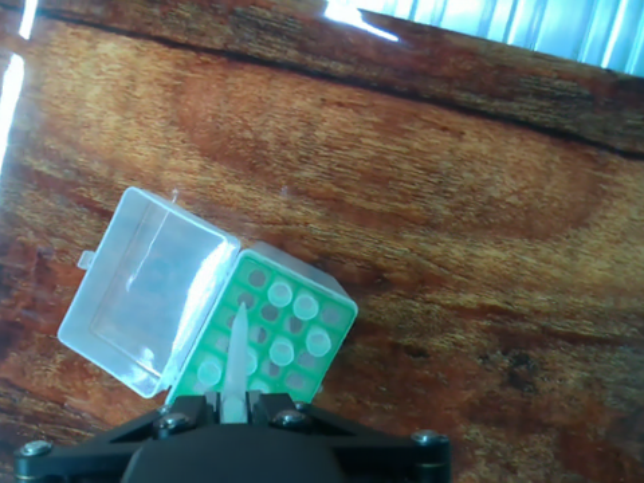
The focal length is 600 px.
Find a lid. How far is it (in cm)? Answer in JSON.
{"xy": [160, 266], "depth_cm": 45.5}
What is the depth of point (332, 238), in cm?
52.5
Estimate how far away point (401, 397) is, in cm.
53.3
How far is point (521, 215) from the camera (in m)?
0.514
